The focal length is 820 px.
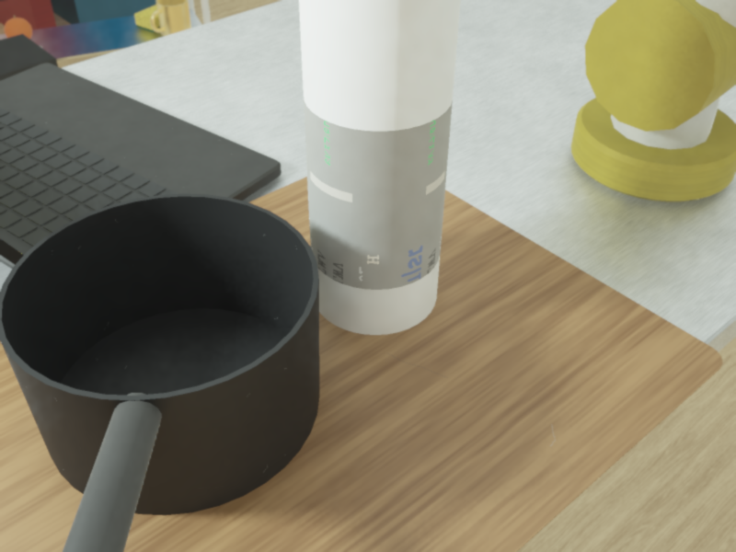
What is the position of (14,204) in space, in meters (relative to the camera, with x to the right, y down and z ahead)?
(-0.277, -0.056, 0.640)

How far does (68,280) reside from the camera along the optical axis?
0.496 m

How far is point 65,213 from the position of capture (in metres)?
0.631

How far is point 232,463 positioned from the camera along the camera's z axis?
16.83 inches

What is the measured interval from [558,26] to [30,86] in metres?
0.580

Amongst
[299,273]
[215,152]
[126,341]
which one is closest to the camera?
[299,273]

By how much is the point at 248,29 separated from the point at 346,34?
55.4 centimetres

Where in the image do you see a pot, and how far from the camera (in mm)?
[159,333], 543 mm

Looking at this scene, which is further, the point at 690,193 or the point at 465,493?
the point at 690,193

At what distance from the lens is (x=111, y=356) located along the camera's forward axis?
526 mm

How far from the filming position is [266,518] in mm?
439

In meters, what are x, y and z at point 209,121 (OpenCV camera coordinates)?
(-0.150, -0.145, 0.771)

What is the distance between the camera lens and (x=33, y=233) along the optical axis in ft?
2.007

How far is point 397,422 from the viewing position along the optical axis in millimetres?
491

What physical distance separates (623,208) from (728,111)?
0.711ft

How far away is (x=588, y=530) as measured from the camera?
1390 mm

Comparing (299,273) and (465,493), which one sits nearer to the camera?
(465,493)

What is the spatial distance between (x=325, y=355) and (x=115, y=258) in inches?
5.77
